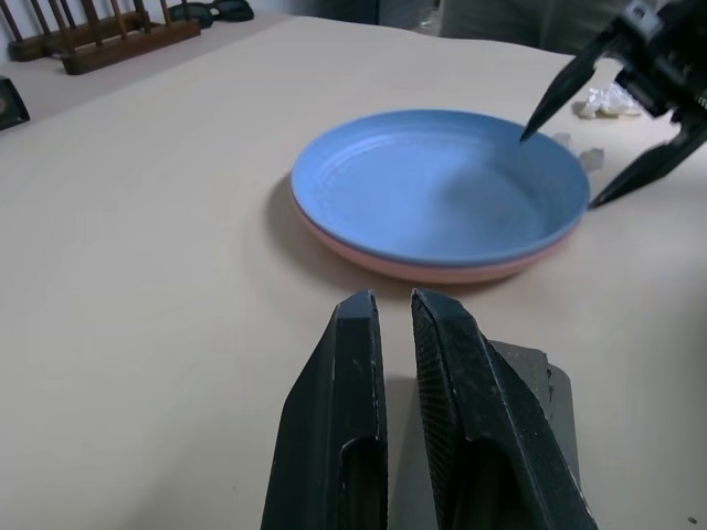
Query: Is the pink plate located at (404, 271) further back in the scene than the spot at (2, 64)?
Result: no
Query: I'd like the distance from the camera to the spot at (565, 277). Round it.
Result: 26 centimeters
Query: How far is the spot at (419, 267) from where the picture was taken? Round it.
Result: 23 centimeters
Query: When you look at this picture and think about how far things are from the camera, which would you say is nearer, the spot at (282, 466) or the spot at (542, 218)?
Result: the spot at (282, 466)
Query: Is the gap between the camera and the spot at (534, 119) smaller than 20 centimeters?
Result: no
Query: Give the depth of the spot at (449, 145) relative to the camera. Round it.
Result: 35 centimeters
